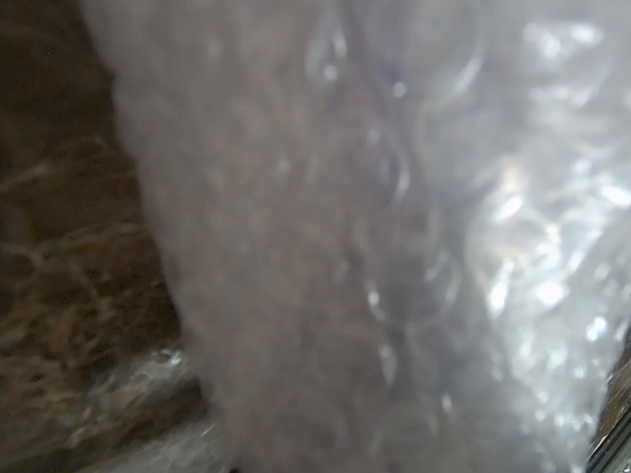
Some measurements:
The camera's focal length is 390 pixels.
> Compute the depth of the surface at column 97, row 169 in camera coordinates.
~7.6 centimetres
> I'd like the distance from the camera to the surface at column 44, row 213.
~7.6 centimetres
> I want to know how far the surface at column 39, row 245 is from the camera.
~7.7 centimetres
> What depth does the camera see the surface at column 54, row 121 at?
~7.1 centimetres
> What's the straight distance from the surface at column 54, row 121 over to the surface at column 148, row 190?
~1.6 centimetres
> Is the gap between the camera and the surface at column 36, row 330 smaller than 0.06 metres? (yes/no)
no
